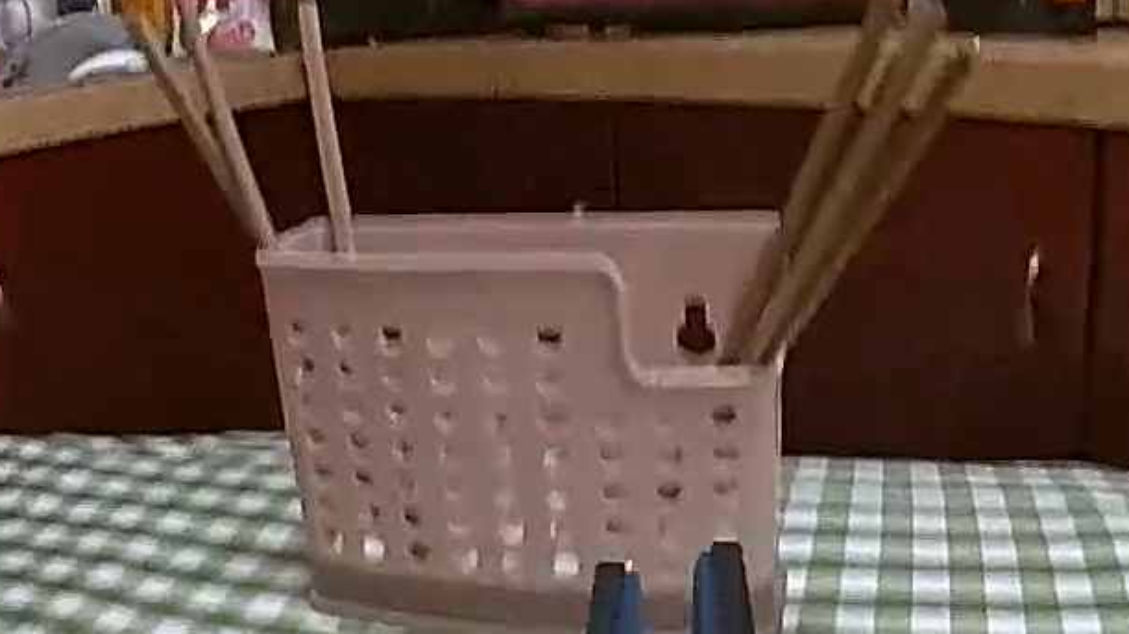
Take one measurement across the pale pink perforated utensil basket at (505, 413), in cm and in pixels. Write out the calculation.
Actual size: about 15.3 cm
Edge pixels: (519, 217), (523, 624)
Size in pixels = sqrt((523 - 519)^2 + (624 - 217)^2) = 407 px
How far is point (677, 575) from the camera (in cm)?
39.8
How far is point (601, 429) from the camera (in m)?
0.383
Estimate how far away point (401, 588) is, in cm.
41.9
